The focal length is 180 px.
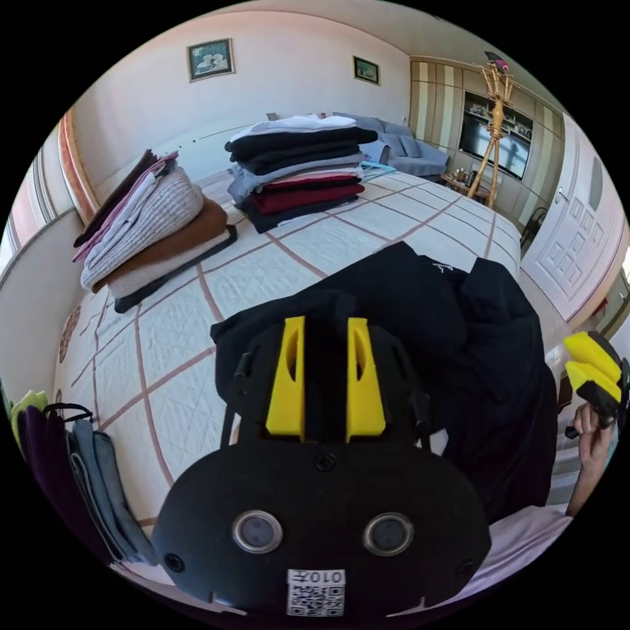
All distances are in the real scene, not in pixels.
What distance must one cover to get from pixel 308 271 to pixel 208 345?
223mm

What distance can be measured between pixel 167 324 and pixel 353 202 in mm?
628

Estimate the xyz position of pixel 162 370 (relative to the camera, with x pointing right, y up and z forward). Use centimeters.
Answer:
(-26.9, -8.4, 24.3)

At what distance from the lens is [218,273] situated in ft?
1.194

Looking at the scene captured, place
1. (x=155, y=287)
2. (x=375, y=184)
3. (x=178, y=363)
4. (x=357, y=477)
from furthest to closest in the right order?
(x=375, y=184), (x=155, y=287), (x=178, y=363), (x=357, y=477)

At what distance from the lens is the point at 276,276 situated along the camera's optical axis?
1.125ft

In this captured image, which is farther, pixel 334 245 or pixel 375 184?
pixel 375 184

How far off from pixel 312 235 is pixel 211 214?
9.87 inches

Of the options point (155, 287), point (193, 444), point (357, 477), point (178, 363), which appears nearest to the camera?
point (357, 477)

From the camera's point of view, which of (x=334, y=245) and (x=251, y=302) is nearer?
(x=251, y=302)

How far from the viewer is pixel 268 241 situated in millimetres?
420

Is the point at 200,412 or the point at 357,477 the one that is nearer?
the point at 357,477

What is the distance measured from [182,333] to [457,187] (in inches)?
120.75

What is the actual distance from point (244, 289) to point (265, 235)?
0.651ft

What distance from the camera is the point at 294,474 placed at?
0.142 ft

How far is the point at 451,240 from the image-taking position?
0.396m

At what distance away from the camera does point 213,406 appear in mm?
211

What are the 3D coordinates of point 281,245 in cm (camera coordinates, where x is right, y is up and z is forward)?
(-8.5, 17.7, 40.3)

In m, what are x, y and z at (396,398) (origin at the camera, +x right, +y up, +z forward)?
(0.033, -0.032, 0.070)

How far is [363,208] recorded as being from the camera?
19.70 inches

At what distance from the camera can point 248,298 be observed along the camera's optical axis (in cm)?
31.6

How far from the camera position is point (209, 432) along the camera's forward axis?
191 millimetres

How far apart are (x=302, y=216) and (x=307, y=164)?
0.497 ft
